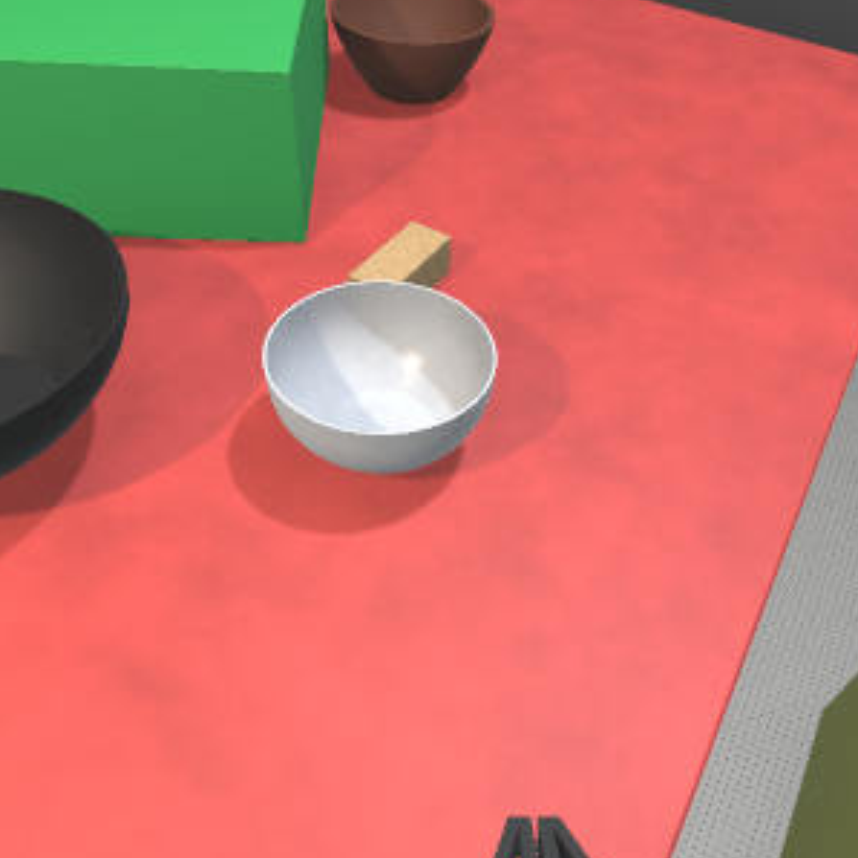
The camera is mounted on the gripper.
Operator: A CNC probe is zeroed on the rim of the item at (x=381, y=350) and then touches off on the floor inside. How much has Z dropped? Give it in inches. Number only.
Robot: 1.8
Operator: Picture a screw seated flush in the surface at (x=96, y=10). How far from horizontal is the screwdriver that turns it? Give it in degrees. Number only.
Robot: 90
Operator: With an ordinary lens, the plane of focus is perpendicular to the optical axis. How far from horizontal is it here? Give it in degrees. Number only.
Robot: 44
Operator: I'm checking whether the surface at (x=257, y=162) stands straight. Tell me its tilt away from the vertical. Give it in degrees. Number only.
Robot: 0
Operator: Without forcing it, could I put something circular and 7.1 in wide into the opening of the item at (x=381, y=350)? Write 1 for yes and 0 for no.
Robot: 0
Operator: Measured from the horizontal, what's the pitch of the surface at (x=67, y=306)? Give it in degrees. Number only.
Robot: 49
